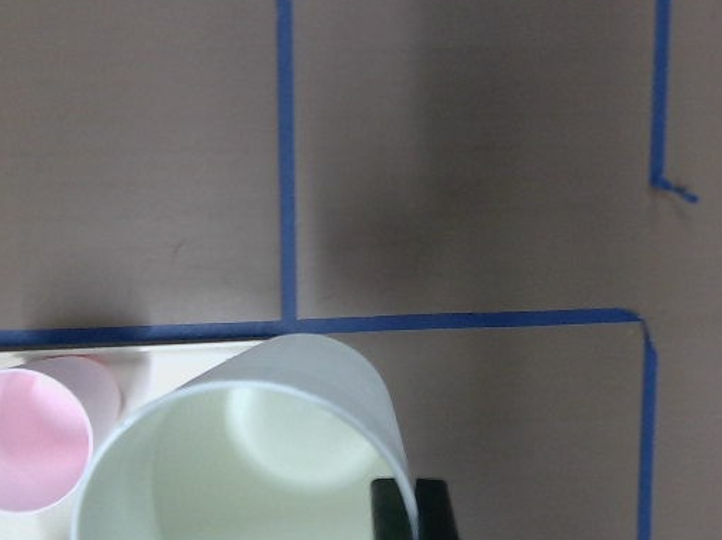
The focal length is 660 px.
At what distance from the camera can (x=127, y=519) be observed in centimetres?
17.3

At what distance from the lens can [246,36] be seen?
0.411 meters

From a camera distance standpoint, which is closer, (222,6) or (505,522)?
(222,6)

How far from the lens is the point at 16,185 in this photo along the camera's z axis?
0.410 m

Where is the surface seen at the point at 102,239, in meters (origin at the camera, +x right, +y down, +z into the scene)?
(-0.161, -0.019, 0.416)

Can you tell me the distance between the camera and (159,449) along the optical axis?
19.5 cm

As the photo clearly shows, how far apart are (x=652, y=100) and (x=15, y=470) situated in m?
0.445

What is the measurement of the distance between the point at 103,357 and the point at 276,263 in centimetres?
12.4

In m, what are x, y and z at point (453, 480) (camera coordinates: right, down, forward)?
(0.062, 0.141, 0.441)

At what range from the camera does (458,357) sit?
0.435m

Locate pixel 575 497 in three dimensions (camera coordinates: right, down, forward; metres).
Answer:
(0.146, 0.155, 0.447)

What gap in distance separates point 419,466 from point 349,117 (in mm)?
233

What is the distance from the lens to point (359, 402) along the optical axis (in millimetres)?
166

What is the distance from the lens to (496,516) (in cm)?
44.5

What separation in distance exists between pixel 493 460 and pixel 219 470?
0.272 metres

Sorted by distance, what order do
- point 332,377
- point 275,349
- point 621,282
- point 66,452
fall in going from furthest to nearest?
1. point 621,282
2. point 66,452
3. point 275,349
4. point 332,377

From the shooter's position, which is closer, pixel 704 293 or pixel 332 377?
pixel 332 377

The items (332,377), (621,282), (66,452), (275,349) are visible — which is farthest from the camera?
(621,282)

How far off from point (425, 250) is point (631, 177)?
0.468ft

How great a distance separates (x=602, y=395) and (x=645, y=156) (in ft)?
0.525

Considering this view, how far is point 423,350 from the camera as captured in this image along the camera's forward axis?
433mm

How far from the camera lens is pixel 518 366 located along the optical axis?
0.437m

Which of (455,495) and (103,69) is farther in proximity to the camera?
(455,495)
